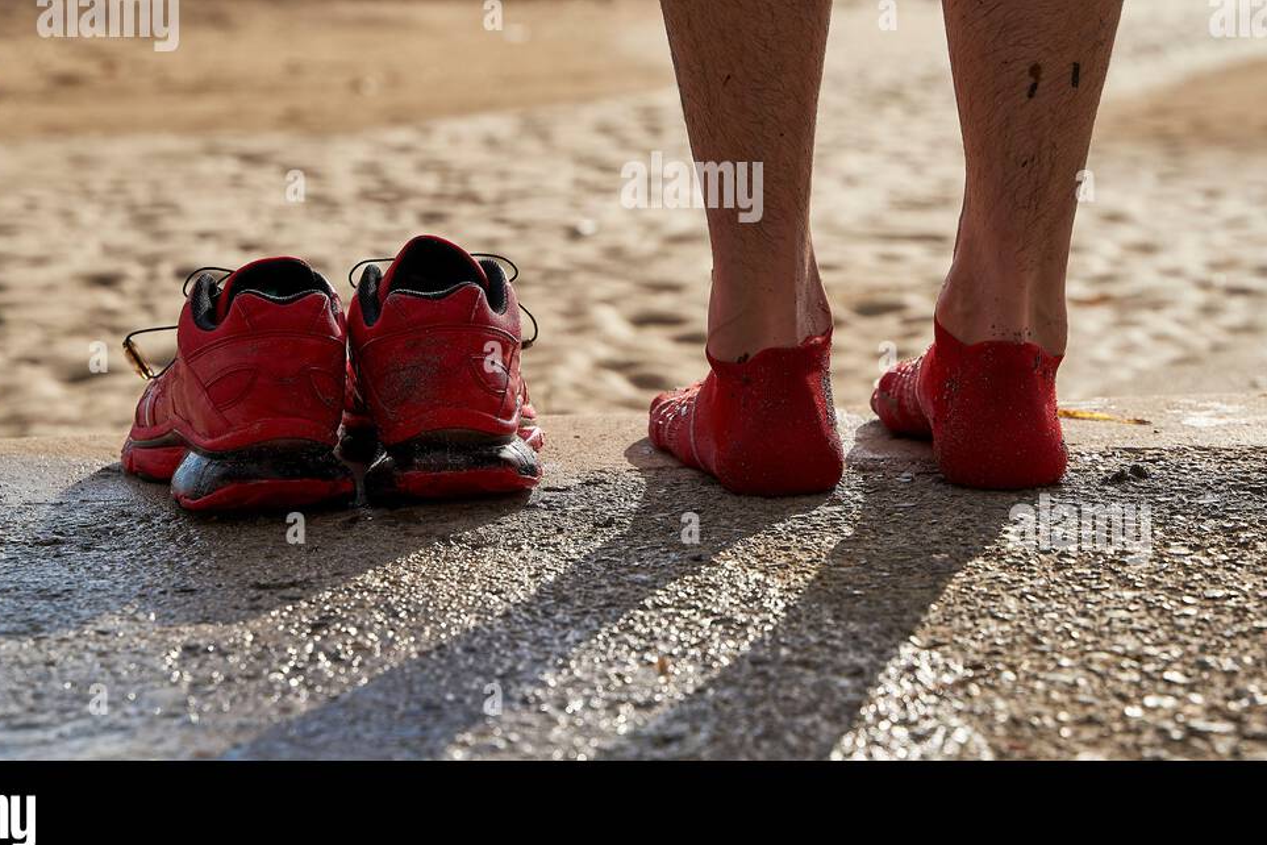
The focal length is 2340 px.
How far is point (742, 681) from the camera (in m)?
0.944
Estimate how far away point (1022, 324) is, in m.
1.144
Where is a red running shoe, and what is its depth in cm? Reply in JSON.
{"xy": [437, 377], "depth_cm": 115.0}
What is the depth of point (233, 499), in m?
1.118
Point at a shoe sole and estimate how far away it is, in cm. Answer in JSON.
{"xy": [246, 475], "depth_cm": 111.6}
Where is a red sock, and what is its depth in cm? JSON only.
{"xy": [980, 411], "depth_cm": 115.2}
